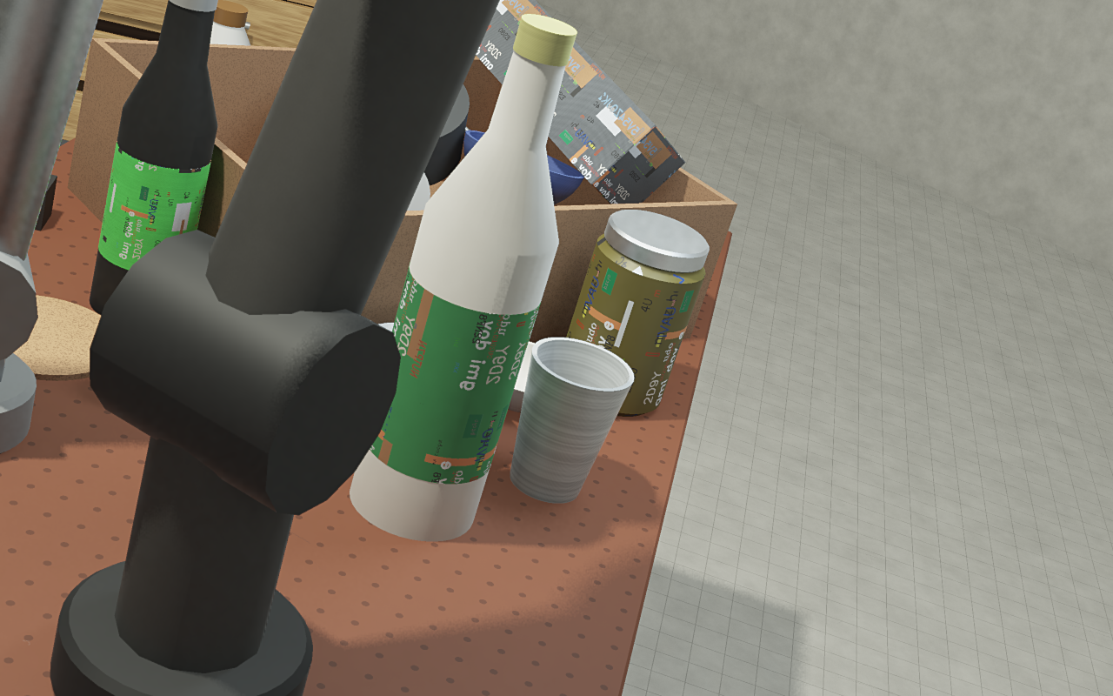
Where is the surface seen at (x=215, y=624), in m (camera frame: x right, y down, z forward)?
(-0.150, 0.121, 0.703)

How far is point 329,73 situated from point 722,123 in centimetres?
370.7

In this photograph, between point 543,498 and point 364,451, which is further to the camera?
point 543,498

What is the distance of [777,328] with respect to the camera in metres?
3.09

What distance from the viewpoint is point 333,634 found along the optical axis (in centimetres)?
82.3

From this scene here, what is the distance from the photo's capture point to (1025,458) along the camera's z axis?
9.412 ft

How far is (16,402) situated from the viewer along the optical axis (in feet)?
2.86

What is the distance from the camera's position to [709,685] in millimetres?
1977

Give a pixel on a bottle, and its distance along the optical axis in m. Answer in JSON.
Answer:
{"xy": [469, 307], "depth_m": 0.859}

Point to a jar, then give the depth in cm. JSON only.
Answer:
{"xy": [641, 298], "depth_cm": 108.9}

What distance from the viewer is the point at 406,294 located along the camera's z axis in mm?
882

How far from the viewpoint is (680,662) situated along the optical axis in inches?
78.90

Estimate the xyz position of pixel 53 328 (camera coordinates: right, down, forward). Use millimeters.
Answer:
(-319, -12, 1013)

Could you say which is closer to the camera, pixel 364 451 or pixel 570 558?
pixel 364 451

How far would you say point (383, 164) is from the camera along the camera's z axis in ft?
2.12

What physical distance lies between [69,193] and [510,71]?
509 mm

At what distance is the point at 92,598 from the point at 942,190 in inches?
149.40

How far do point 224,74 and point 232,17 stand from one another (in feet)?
0.35

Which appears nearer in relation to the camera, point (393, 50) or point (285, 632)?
point (393, 50)
